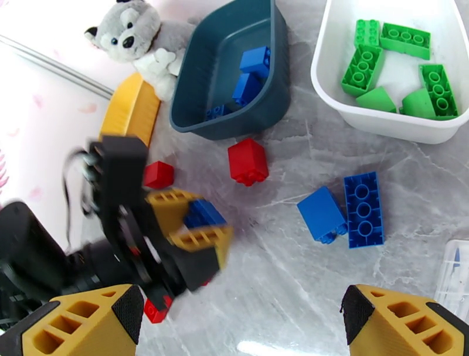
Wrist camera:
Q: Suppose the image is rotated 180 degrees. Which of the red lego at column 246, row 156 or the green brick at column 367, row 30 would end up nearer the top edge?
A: The red lego
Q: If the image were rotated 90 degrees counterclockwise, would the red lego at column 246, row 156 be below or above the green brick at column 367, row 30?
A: Below
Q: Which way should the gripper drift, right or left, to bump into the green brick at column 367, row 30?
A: Right
